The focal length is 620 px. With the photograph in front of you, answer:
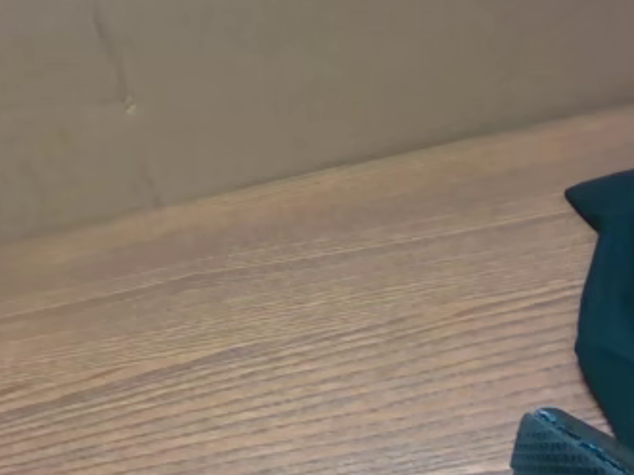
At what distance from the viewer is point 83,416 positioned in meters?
0.377

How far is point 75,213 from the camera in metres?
0.626

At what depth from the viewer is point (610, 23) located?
23.46 inches

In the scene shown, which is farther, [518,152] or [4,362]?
[518,152]

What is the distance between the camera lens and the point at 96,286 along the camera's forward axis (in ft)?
1.691

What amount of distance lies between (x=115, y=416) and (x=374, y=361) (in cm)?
16.1

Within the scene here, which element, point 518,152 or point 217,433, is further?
point 518,152

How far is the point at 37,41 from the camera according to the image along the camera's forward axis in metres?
0.530

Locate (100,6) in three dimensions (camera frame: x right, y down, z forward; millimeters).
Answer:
(-192, -205, 522)

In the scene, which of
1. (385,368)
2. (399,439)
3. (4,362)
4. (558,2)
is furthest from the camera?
(558,2)

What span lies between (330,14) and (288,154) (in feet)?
0.460

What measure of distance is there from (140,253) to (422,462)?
332 millimetres

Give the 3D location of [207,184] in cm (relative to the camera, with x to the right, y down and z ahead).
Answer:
(-11.3, -5.4, 62.7)

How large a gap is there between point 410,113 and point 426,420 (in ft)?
1.160

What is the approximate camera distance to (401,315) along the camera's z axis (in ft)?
1.360

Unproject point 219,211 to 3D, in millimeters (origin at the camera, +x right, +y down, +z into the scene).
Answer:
(-97, -25, 599)

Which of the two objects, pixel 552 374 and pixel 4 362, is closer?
pixel 552 374

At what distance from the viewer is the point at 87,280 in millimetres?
528

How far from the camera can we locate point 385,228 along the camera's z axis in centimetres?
51.3

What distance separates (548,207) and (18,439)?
0.407 metres

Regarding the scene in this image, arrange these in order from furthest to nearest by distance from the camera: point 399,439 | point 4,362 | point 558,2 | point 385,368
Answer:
point 558,2, point 4,362, point 385,368, point 399,439

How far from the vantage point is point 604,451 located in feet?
0.270

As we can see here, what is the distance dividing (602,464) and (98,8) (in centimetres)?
54.8
